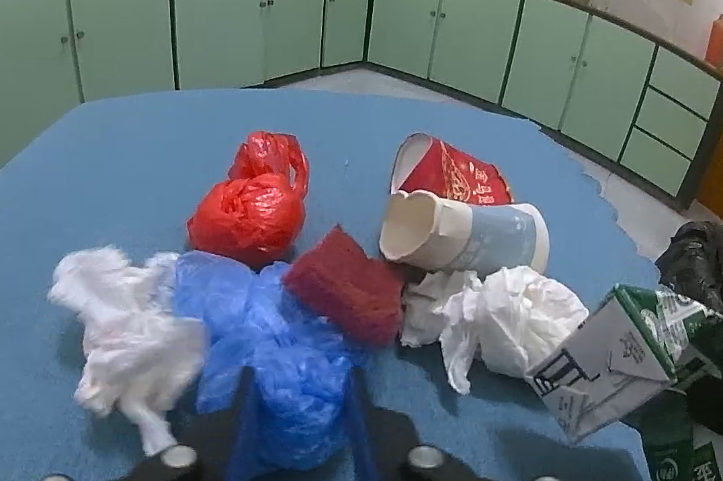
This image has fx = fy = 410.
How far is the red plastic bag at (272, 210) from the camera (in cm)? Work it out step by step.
Actual span ≈ 4.9 cm
Edge pixels: (223, 179), (301, 229)
Apparent span = √((301 − 223)² + (229 − 179)²) = 93 px
Distance = focal length × actual span ÷ apparent span = 410 × 4.9 ÷ 93 = 21.6 cm
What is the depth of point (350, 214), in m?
0.261
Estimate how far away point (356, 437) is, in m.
0.096
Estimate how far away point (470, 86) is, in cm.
202.2
